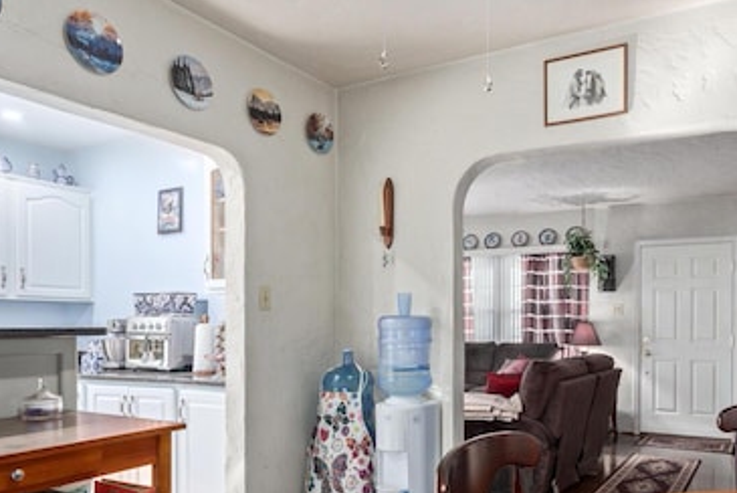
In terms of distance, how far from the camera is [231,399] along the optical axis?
3002 mm

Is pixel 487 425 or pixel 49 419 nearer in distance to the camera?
pixel 49 419

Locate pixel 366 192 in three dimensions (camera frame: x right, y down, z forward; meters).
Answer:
(0.01, -0.28, 3.44)

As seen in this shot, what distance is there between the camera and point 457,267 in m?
3.12

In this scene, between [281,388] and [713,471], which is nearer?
[281,388]

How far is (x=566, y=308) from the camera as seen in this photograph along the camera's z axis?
684 cm

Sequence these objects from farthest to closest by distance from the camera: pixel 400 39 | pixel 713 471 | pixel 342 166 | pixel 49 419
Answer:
pixel 713 471 → pixel 342 166 → pixel 400 39 → pixel 49 419

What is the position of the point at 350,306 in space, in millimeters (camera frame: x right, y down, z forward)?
(-87, 338, 3422)

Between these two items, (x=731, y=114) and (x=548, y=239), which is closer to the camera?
(x=731, y=114)

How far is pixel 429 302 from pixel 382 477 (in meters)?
0.89

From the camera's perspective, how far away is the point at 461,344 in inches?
122

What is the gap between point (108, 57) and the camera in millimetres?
2494

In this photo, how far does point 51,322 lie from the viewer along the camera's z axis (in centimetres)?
499

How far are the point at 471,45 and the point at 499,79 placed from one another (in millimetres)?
204

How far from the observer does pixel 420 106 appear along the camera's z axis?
326 cm

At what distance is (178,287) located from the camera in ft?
14.5

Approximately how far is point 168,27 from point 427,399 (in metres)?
1.98

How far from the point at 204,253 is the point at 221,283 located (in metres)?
0.28

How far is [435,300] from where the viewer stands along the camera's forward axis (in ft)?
10.2

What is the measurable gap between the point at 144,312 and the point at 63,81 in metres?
2.50

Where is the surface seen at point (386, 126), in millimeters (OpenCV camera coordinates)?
(114, -622, 3386)

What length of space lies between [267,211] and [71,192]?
95.8 inches

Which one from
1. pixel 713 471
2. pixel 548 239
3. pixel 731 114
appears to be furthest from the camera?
pixel 548 239
